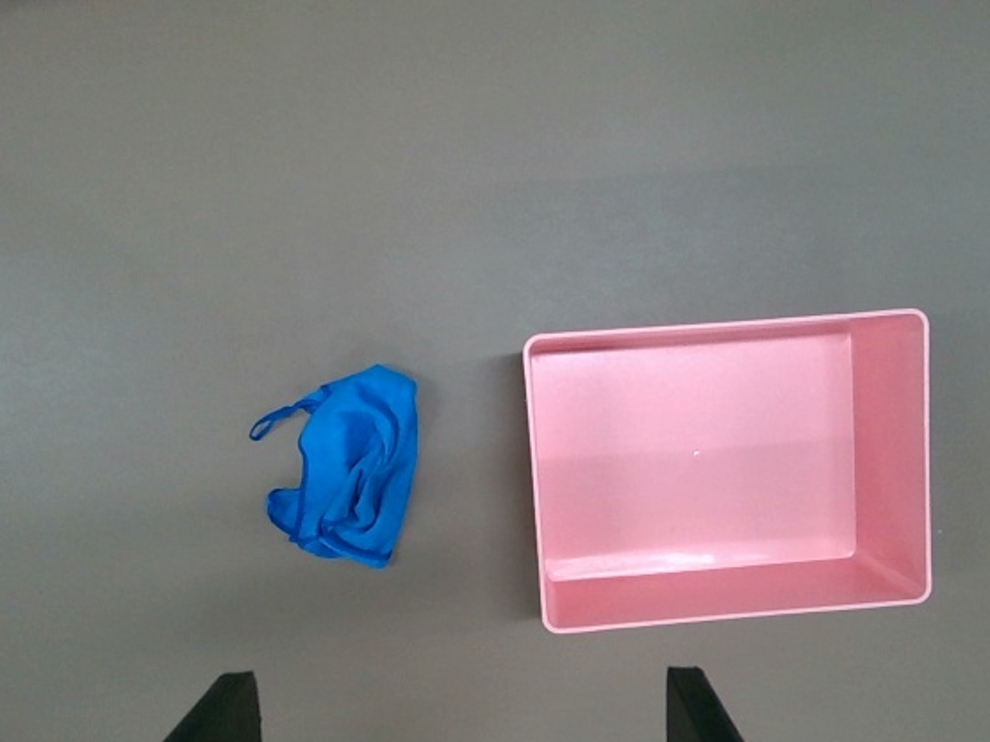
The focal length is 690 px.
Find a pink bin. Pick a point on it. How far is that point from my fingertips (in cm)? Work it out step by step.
Where the fingertips would meet: at (463, 682), depth ≈ 16.4 cm
Pink bin: at (728, 471), depth ≈ 65.2 cm
Ahead = object depth − fingertip depth = 65.2 − 16.4 = 48.8 cm
Right of the fingertips ≈ 21.8 cm
Down from the fingertips ≈ -2.1 cm
Straight-line distance = √(ahead² + right² + down²) = √(48.8² + 21.8² + (-2.1)²) = 53.5 cm
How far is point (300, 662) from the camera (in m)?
0.670
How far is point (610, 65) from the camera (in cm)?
60.8
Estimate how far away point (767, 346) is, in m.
0.639
